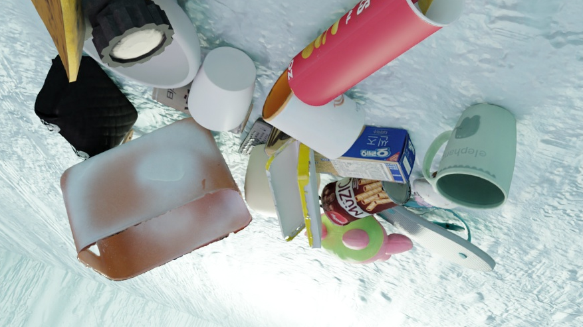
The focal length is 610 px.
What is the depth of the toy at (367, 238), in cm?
106.4
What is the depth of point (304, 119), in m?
0.728
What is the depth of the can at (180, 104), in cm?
86.9
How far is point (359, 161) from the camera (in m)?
0.833
